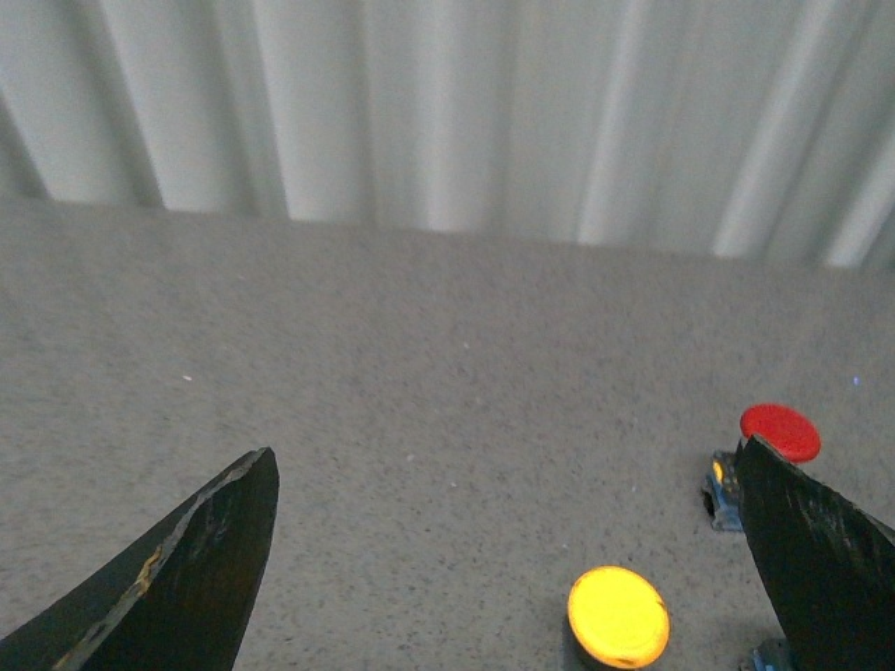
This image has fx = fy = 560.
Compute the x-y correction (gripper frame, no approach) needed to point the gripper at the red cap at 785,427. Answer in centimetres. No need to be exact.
right by 17 centimetres, down by 12 centimetres

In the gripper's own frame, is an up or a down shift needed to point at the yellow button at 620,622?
down

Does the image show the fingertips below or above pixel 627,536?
above

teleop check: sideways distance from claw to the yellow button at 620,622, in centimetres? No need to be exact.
right by 6 centimetres

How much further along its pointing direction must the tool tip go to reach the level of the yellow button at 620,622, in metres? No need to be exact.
roughly 0.05 metres

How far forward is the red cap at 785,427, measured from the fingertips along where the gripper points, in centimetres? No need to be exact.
roughly 15 centimetres

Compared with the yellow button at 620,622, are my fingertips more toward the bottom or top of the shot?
top

